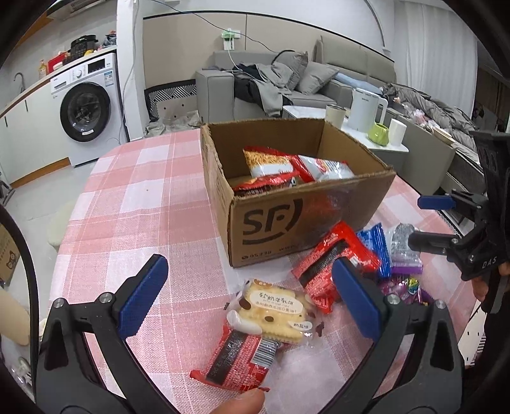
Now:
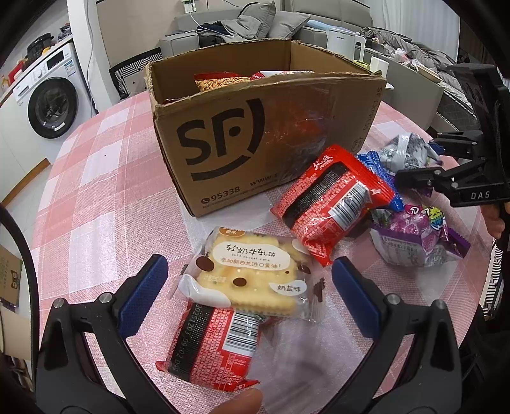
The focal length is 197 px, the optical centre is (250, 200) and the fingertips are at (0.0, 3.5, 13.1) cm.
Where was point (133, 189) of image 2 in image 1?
[176, 231]
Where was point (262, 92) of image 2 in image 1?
[304, 194]
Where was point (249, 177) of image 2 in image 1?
[280, 245]
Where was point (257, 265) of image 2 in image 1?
[280, 309]
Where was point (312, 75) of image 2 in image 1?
[339, 181]
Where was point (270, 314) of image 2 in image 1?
[285, 341]
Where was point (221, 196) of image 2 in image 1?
[256, 256]
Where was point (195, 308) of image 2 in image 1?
[234, 333]
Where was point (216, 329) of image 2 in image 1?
[247, 349]
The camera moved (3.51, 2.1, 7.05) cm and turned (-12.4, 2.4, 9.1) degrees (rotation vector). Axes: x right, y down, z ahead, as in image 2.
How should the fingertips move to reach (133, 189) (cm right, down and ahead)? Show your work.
In image 1: (176, 231)
Lens distortion: too large to triangulate
Depth by eye ≈ 25.0 cm
Right of the camera ≈ -17.0 cm
Down from the camera ≈ -1.5 cm
Offset = (right, down, depth) - fingertips = (-17.0, -1.5, 25.0) - (0.0, 3.5, 13.1) = (-17.0, -5.0, 11.9) cm
Would the fingertips close on that exact spot? no
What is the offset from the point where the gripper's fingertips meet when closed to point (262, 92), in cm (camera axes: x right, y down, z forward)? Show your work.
In image 1: (304, 194)
Lens distortion: too large to triangulate
Depth by eye ≈ 12.9 cm
Right of the camera ≈ 0.9 cm
Down from the camera ≈ -7.9 cm
Offset = (right, down, depth) - fingertips = (0.9, -7.9, 12.9) - (0.0, 3.5, 13.1) = (0.9, -11.4, -0.2) cm
Would the fingertips close on that exact spot? no
